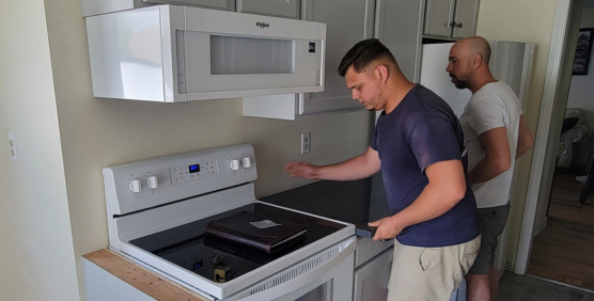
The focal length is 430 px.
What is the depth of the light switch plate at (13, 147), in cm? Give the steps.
Edges: (10, 132), (15, 162)
Real span ≈ 10.5 cm
Apparent span = sqrt((15 - 10)^2 + (162 - 132)^2) = 30 px
Distance from the camera = focal length * real span / apparent span = 430 * 10.5 / 30 = 150.5 cm
